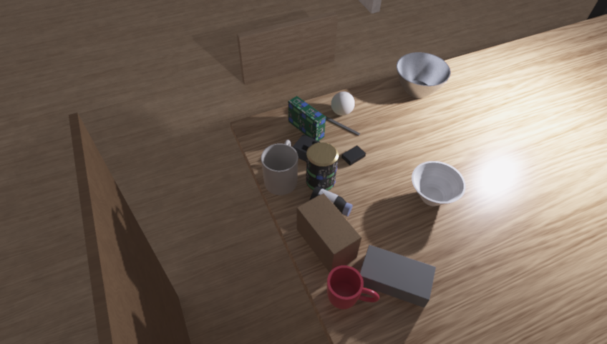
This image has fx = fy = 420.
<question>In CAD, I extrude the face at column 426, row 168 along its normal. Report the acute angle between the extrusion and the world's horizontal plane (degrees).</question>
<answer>29°.</answer>
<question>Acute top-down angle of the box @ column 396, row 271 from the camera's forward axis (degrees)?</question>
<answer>70°.</answer>
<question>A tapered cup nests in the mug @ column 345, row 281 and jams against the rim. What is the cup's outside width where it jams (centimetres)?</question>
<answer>6 centimetres.</answer>
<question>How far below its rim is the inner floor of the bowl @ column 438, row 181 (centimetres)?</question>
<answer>6 centimetres.</answer>
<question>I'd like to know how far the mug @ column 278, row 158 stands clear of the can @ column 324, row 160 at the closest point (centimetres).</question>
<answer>2 centimetres.</answer>
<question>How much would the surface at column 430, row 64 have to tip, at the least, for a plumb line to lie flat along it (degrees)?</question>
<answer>24°.</answer>
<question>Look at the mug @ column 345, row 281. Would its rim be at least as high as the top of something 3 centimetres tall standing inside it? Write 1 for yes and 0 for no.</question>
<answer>1</answer>
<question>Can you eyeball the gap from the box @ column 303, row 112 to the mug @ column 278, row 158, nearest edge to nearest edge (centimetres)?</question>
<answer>9 centimetres.</answer>
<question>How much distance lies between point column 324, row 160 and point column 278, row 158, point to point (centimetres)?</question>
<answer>14 centimetres.</answer>
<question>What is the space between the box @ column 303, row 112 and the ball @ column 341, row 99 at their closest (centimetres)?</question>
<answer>8 centimetres.</answer>
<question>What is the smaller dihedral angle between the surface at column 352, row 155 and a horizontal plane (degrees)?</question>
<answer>1°.</answer>
